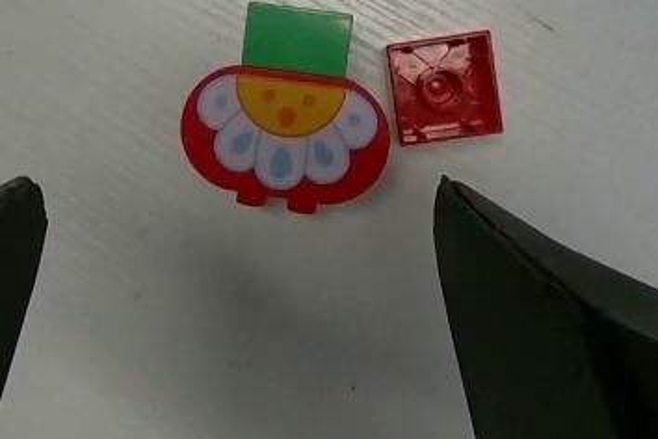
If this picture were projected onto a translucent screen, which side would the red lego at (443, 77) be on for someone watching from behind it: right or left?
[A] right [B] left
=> [B]
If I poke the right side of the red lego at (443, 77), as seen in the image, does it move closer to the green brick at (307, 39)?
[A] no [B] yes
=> [B]
